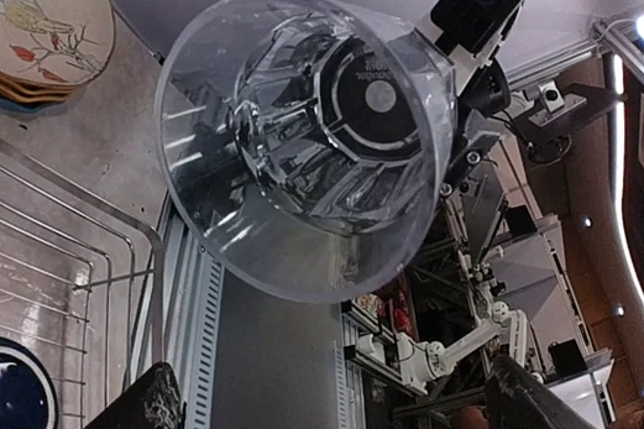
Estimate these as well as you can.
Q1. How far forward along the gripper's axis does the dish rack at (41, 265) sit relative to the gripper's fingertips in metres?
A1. 0.207m.

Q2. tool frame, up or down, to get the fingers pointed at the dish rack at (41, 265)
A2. Down.

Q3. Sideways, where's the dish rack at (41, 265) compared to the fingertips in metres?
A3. Left by 0.268m.

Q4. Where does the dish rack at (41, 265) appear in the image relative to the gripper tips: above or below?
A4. Above.

